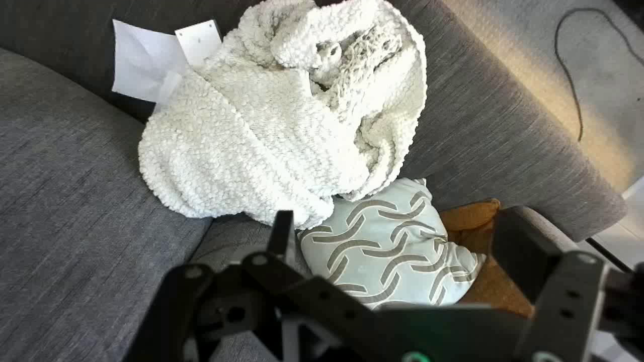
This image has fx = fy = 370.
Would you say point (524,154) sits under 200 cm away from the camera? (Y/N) Y
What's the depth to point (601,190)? 94 cm
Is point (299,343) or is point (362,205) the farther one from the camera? point (362,205)
